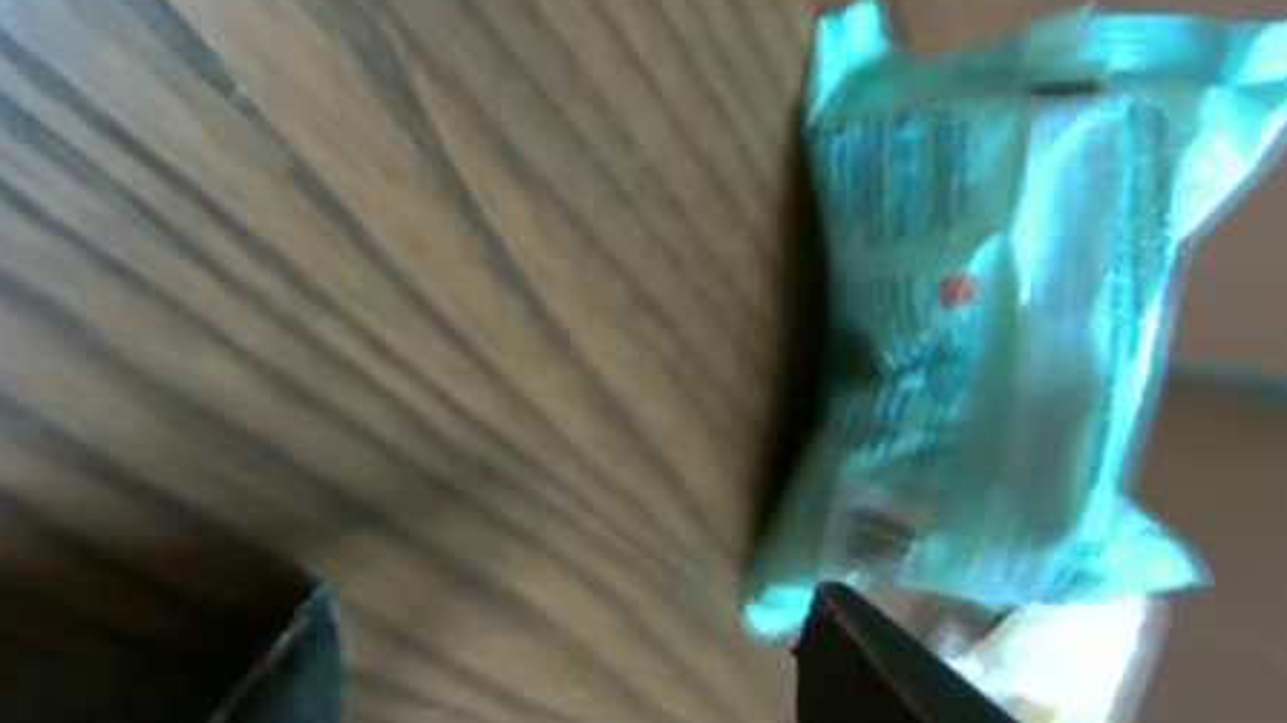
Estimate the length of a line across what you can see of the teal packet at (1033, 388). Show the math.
Physical span ≈ 10.0 cm
Endpoints: (1008, 607), (1078, 12)
Apparent span = sqrt((1078 - 1008)^2 + (607 - 12)^2) = 599 px
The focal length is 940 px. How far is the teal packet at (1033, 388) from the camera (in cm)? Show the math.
Distance from the camera = focal length * physical span / apparent span = 940 * 10.0 / 599 = 15.7 cm
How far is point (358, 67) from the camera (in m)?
0.091
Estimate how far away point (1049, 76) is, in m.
0.143
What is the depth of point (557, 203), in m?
0.122
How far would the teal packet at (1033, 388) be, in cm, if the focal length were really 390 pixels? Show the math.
Distance from the camera = focal length * physical span / apparent span = 390 * 10.0 / 599 = 6.5 cm
